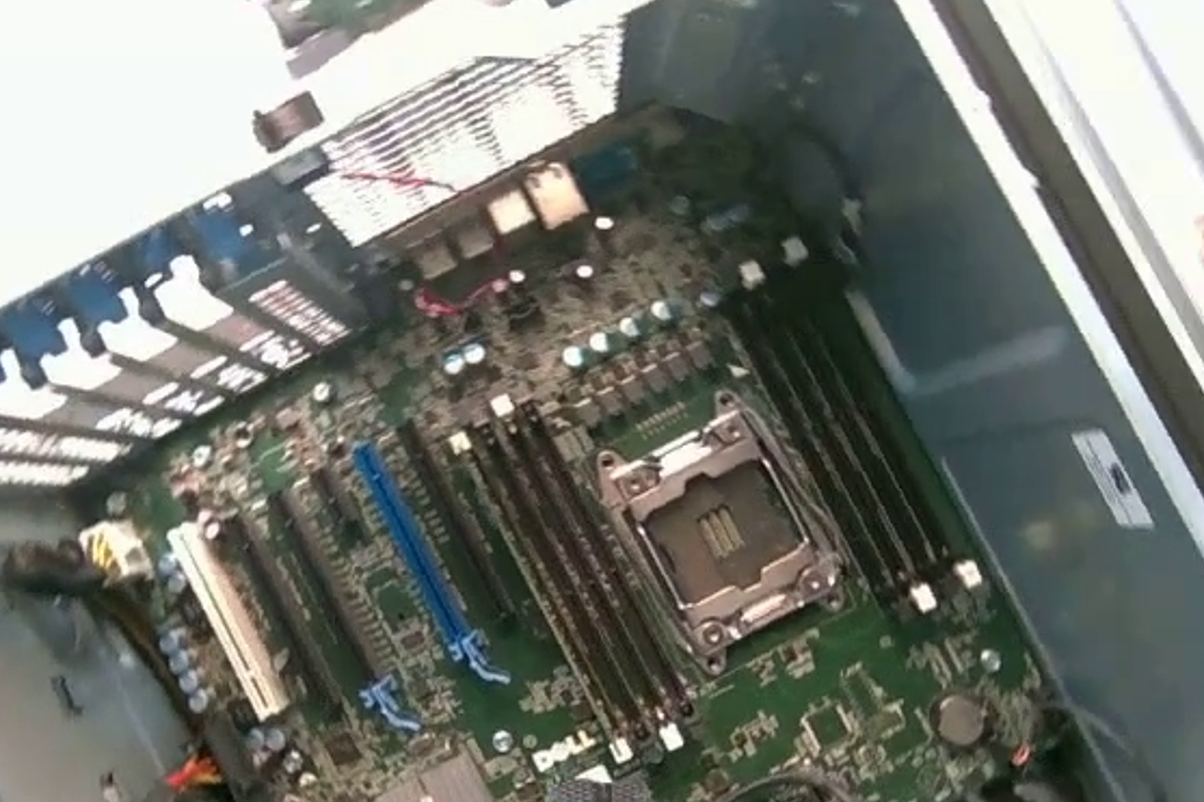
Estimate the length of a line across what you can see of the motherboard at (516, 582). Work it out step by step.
Physical span ≈ 30.8 cm
Edge pixels: (227, 713), (899, 411)
Span in pixels = √((899 − 227)² + (713 − 411)²) = 737 px
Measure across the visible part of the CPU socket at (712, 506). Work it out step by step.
Physical span ≈ 8.4 cm
Edge pixels: (675, 442), (779, 618)
Span in pixels = √((779 − 675)² + (618 − 442)²) = 204 px
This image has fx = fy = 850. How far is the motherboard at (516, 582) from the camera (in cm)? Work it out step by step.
Depth = focal length × physical span ÷ span in pixels = 850 × 30.8 ÷ 737 = 35.5 cm
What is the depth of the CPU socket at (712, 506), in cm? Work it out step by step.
Depth = focal length × physical span ÷ span in pixels = 850 × 8.4 ÷ 204 = 35.0 cm
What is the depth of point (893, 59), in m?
0.231
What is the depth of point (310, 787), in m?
0.355
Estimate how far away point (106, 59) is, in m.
0.386
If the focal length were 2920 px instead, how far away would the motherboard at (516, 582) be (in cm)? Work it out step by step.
Depth = focal length × physical span ÷ span in pixels = 2920 × 30.8 ÷ 737 = 122.0 cm
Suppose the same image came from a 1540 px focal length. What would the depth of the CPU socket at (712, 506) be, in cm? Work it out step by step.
Depth = focal length × physical span ÷ span in pixels = 1540 × 8.4 ÷ 204 = 63.4 cm
